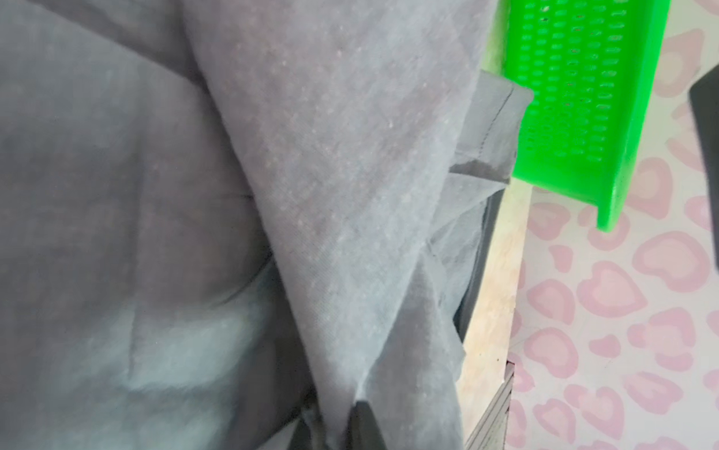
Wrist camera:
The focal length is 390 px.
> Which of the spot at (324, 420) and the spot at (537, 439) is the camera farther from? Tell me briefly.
The spot at (537, 439), I'd say.
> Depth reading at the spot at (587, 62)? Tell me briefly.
Close to 28.1cm.
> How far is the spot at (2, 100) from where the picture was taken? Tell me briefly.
7.4cm or so.
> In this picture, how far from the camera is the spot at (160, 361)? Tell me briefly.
Maybe 11.3cm.
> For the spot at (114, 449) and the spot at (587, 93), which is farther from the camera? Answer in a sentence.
That's the spot at (587, 93).
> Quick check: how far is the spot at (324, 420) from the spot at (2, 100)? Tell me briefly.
~9.5cm
